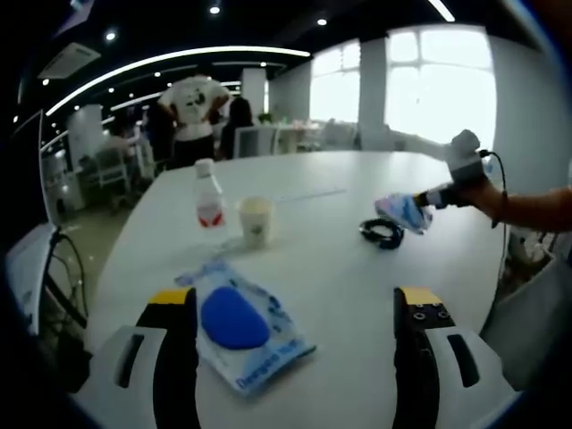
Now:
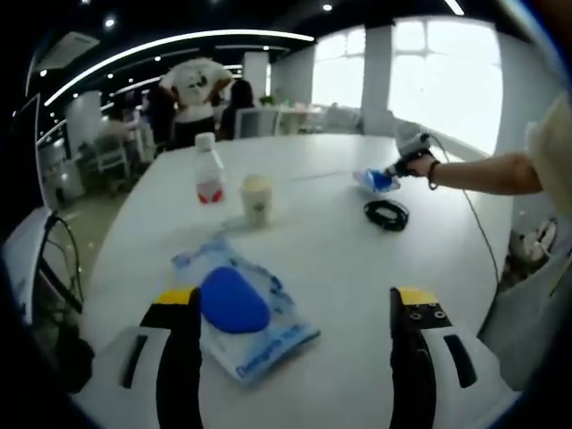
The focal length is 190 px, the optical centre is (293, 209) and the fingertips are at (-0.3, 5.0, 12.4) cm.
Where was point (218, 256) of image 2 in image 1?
[219, 276]
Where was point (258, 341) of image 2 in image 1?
[257, 356]
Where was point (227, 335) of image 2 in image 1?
[228, 352]
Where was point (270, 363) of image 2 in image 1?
[268, 375]
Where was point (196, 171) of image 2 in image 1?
[196, 192]
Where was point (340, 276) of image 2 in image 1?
[337, 295]
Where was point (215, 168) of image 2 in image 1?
[215, 192]
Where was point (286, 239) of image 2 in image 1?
[284, 259]
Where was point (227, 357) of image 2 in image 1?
[228, 371]
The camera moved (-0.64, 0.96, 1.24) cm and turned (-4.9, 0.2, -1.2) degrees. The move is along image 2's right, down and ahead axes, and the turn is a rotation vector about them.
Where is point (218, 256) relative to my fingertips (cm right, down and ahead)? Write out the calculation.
In image 1: (219, 276)
Lens distortion: small
Without the rotation = (219, 276) rotated by (4.9, -0.2, 1.2) degrees = (219, 257)
Disparity in x = 219 - 218 = 1 px, too small to triangulate
Depth: about 26.1 cm
Right of the camera: about -11.1 cm
Down from the camera: about 6.9 cm
From the fingertips = (right, down, depth) - fingertips = (-11.1, 6.9, 26.1) - (-0.3, 5.0, 12.4) = (-10.8, 1.9, 13.7) cm
Would the fingertips close on that exact spot? no
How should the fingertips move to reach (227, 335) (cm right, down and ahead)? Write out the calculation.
In image 1: (228, 352)
Lens distortion: too large to triangulate
Depth: about 16.4 cm
Right of the camera: about -7.2 cm
Down from the camera: about 13.7 cm
From the fingertips = (right, down, depth) - fingertips = (-7.2, 13.7, 16.4) - (-0.3, 5.0, 12.4) = (-6.9, 8.7, 4.0) cm
Would the fingertips close on that exact spot? no
